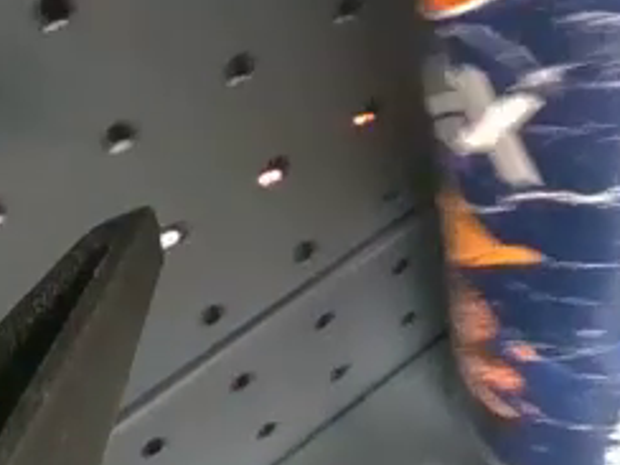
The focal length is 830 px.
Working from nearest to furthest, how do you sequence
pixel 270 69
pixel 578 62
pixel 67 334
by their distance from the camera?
pixel 67 334, pixel 578 62, pixel 270 69

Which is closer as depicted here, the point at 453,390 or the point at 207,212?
the point at 207,212

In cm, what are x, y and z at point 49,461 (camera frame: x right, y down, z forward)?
(-2.8, 2.5, 9.4)

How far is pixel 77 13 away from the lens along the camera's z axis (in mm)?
135

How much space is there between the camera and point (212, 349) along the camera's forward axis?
0.630 feet

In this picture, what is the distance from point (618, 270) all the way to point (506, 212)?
2.4 cm

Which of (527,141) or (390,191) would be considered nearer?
(527,141)

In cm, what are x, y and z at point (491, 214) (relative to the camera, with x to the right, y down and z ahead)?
(3.5, -0.3, 15.8)

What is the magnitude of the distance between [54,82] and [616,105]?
90mm

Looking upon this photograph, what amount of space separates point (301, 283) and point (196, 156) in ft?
0.160

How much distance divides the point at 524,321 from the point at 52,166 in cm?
9.6

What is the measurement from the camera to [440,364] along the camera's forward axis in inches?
9.37

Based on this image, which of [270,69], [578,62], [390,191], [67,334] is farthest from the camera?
[390,191]

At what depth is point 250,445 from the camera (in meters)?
0.217

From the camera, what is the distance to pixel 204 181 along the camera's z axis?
16.6 cm

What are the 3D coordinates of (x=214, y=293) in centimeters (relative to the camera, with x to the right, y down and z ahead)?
(-2.0, 1.3, 18.3)

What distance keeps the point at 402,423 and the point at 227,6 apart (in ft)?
0.413

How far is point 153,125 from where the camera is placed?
0.153 meters

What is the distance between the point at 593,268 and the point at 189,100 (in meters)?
0.081

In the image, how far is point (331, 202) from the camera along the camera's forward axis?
7.49 inches

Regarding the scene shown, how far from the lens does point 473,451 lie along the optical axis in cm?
21.7

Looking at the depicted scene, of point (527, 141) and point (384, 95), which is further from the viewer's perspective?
point (384, 95)

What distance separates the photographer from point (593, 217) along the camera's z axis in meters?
0.147
